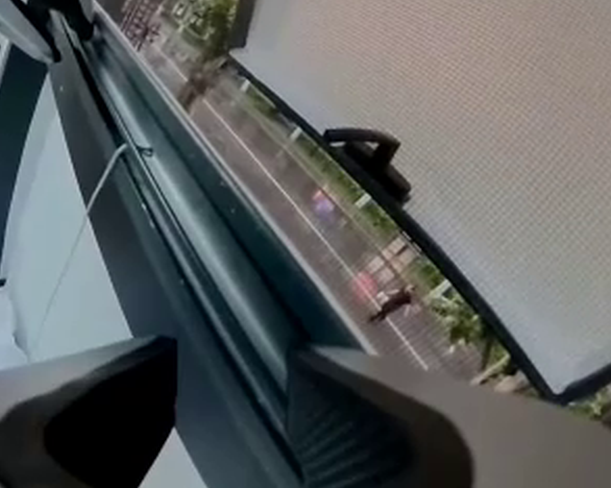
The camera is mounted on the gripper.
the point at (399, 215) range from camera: 17.5 in
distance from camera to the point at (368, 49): 16.0 in
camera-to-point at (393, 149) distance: 16.9 in
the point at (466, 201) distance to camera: 15.5 in
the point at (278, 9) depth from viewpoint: 18.7 in
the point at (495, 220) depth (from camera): 14.8 in
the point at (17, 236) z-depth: 21.9 in
